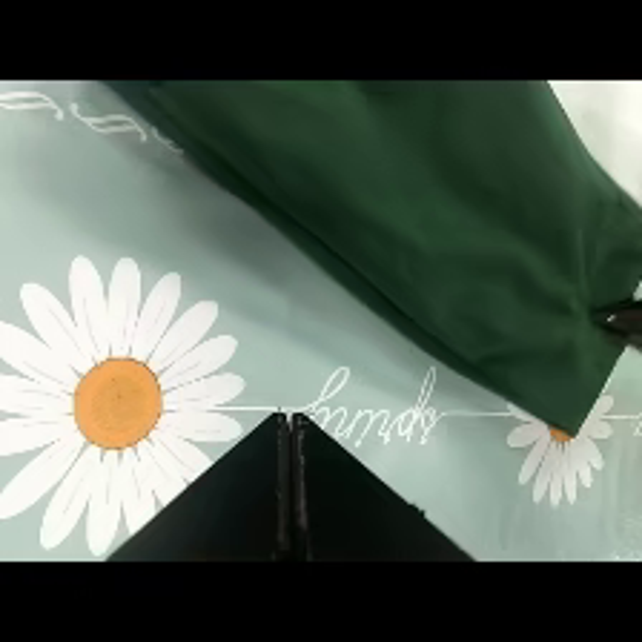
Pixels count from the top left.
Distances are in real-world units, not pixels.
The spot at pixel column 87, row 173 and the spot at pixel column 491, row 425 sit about 278mm from each other.
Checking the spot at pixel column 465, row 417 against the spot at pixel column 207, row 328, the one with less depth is the spot at pixel column 207, row 328.
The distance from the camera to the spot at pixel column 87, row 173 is 275mm.
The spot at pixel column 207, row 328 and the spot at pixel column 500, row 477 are 225mm apart.
